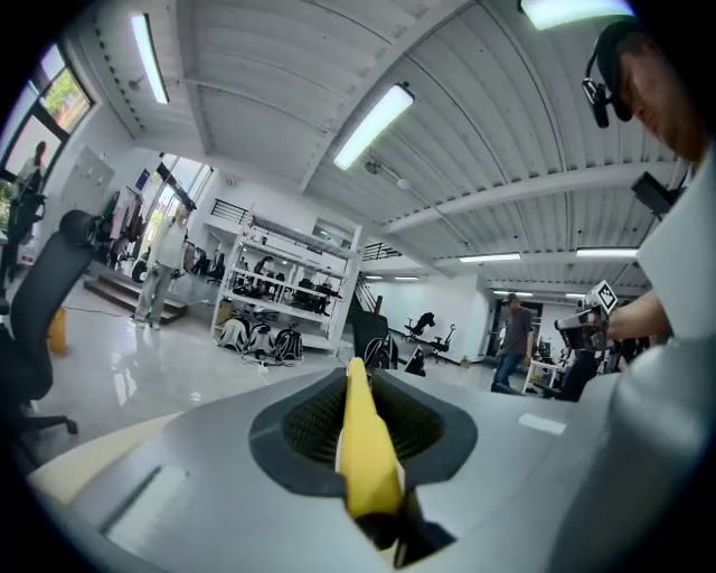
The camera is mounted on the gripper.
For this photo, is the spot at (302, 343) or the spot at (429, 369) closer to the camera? It's the spot at (302, 343).
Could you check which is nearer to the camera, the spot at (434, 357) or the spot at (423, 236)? The spot at (423, 236) is closest.
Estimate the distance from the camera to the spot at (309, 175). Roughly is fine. The camera is 2.3 meters from the spot at (309, 175).
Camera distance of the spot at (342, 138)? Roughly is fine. Roughly 1.7 meters from the viewpoint.
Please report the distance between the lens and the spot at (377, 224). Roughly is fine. It's 3.7 meters away.
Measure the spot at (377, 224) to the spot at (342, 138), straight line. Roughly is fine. 2.2 meters
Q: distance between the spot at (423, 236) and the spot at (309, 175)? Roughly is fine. My estimate is 2.7 meters.
